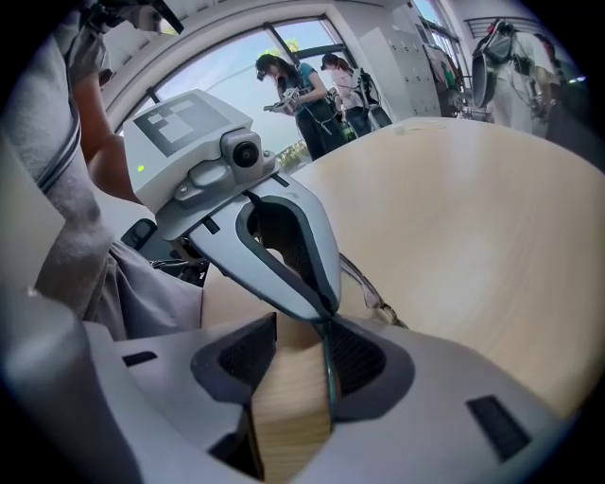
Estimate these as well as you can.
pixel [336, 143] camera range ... 1.07 metres
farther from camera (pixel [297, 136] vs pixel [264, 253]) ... pixel [297, 136]
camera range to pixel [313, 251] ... 0.11 metres
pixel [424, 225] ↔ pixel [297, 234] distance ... 0.14 metres
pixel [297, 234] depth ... 0.12 metres
